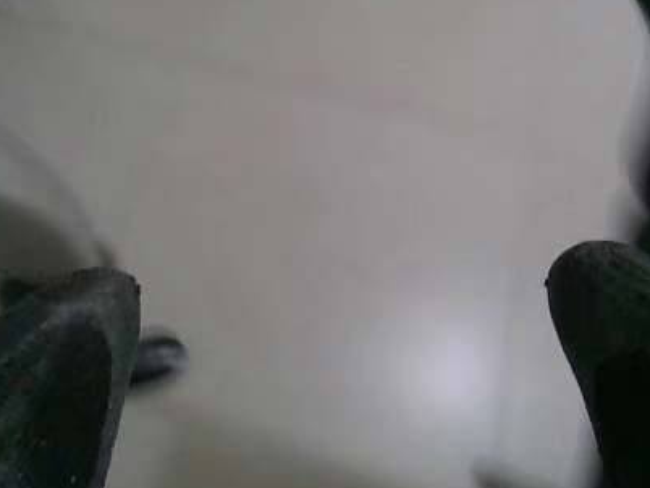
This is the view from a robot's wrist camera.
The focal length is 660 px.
the point at 610,356 depth value: 0.08 metres.
measured depth of the point at 80,54: 0.85 metres.
distance between the point at 21,388 and the point at 624,409: 0.07 metres.
